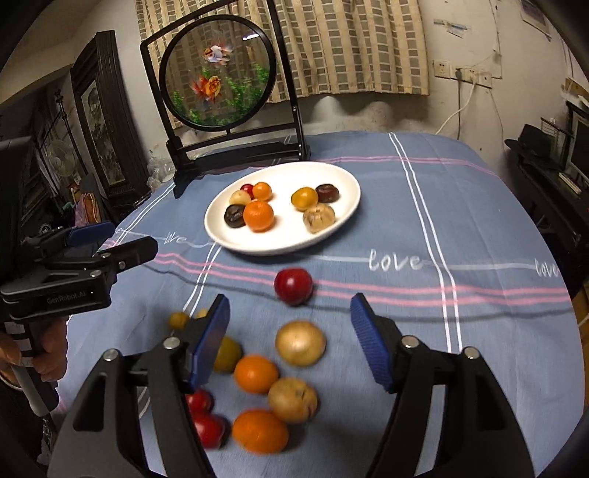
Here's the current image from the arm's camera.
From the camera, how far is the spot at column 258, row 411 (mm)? It's about 137 millimetres away.
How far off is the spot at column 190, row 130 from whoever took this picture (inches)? Its depth is about 47.3 inches.
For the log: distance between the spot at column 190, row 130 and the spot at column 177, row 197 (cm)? ~94.7 centimetres
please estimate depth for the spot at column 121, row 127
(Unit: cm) Estimated at 107.8 centimetres.
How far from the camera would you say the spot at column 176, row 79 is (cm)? Somewhere near 39.4 centimetres.
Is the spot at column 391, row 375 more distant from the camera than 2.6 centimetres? yes
